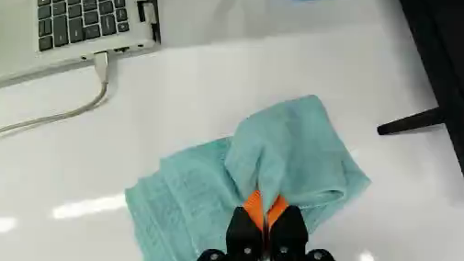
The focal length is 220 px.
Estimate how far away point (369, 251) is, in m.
0.22
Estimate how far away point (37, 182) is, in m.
0.22
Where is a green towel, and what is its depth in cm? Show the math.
Pixel: (307, 160)
Edges: (139, 244), (342, 144)
Span in the image = sqrt((342 - 139)^2 + (244 - 144)^2) = 226 px
True span: about 20.6 cm
Distance from the camera = focal length * true span / span in the image = 220 * 20.6 / 226 = 20.1 cm
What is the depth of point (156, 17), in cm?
24.5
